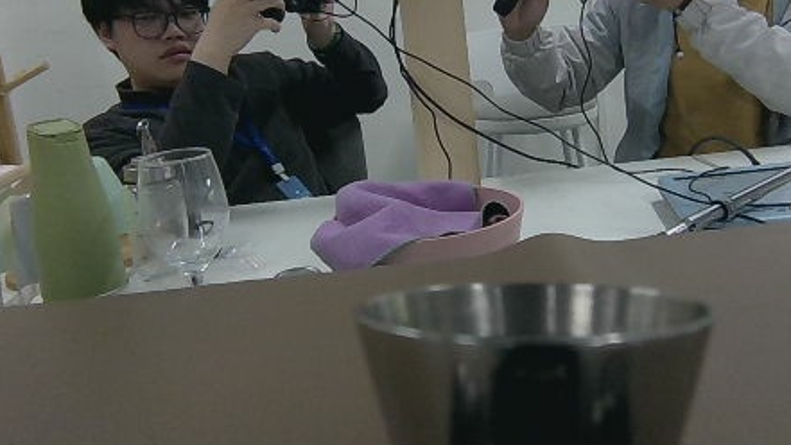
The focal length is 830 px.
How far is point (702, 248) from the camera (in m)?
0.64
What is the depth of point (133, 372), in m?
0.52
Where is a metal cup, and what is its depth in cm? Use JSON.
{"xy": [535, 397], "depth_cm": 20.1}
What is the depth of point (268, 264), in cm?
101.7
